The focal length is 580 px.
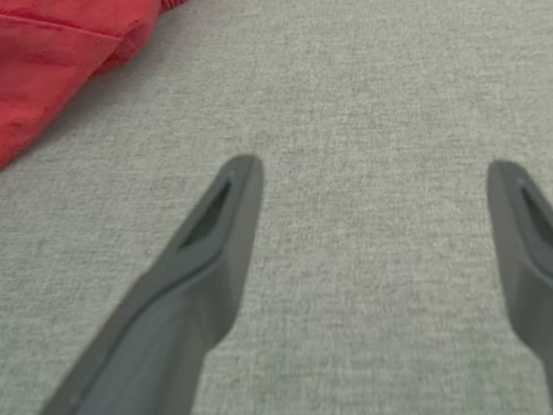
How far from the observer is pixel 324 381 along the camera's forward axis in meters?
0.137

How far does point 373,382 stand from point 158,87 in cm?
15.3

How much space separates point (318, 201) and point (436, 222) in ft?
0.119

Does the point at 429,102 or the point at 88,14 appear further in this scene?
the point at 88,14

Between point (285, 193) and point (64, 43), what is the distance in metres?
0.100

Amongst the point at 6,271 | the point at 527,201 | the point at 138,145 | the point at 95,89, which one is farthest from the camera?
the point at 95,89

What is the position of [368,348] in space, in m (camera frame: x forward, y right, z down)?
(0.139, 0.022, 0.034)

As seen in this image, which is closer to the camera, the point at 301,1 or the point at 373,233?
the point at 373,233

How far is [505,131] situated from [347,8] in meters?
0.109

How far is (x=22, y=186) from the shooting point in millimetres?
213

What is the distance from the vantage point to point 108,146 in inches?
8.54

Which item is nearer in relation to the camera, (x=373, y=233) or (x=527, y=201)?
(x=527, y=201)

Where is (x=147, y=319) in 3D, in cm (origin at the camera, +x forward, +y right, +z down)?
(7.8, -1.6, 1.4)

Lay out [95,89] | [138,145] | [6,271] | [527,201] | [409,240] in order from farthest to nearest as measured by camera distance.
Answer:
[95,89] > [138,145] > [6,271] > [409,240] > [527,201]

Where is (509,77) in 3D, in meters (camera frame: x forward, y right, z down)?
(0.189, 0.082, -0.046)

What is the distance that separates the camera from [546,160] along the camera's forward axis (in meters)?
0.160

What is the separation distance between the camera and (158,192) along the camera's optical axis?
0.194 meters

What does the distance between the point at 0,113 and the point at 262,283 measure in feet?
0.389

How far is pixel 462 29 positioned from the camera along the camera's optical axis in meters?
0.216

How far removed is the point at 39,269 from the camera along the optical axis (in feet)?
0.607

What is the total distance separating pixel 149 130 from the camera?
0.218 metres

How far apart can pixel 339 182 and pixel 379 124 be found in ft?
0.094

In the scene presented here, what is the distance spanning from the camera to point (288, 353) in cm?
14.4
